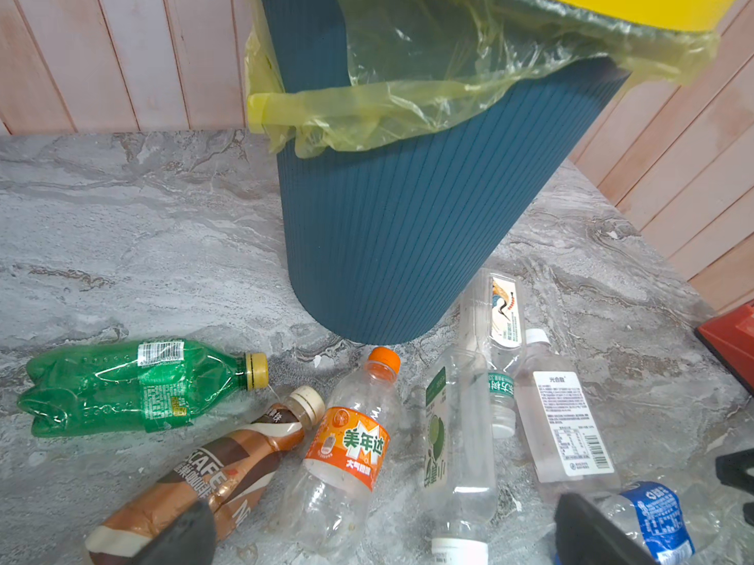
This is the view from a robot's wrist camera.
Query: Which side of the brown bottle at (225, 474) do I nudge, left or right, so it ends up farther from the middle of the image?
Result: right
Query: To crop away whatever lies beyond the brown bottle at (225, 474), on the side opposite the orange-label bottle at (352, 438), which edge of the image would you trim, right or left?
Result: left
